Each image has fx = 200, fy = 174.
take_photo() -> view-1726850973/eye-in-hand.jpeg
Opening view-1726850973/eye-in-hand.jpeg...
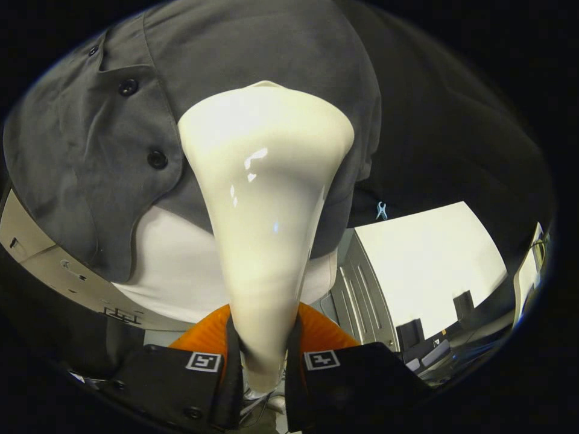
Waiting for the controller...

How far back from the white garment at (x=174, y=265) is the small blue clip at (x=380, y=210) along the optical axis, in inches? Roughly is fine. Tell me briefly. Depth difference is 42 inches.
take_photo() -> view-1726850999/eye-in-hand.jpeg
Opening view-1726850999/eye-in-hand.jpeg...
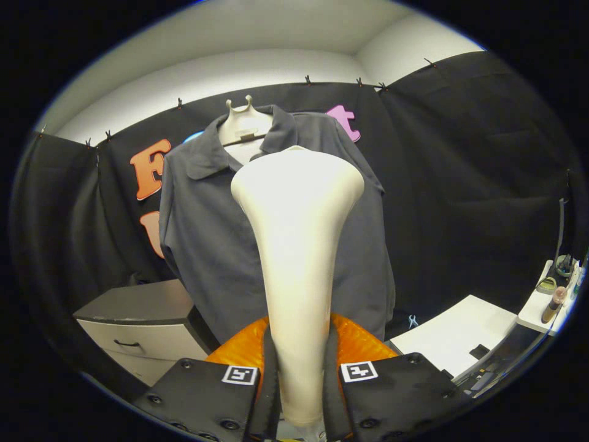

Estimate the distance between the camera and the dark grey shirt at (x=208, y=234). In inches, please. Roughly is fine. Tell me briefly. Around 14 inches.
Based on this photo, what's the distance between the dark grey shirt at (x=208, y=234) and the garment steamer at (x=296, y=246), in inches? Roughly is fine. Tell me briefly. My estimate is 12 inches.
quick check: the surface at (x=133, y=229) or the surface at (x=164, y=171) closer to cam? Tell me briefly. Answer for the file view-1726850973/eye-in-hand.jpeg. Pretty sure it's the surface at (x=164, y=171).
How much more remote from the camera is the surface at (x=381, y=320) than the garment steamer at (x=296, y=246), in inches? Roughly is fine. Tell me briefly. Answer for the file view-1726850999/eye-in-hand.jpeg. Looks like 11 inches.
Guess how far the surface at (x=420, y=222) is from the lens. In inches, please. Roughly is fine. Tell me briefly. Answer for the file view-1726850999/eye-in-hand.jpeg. That's 44 inches.
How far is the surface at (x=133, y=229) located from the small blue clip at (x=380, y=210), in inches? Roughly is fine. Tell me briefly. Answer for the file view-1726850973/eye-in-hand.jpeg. 52 inches or so.
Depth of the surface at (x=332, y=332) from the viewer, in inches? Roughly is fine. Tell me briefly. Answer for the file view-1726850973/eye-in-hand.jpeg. Somewhere near 3 inches.
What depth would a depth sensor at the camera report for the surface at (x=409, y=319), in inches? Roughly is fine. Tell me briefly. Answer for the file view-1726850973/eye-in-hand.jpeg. Close to 14 inches.
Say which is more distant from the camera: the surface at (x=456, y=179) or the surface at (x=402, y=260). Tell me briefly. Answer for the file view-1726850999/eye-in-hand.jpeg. The surface at (x=402, y=260) is further.
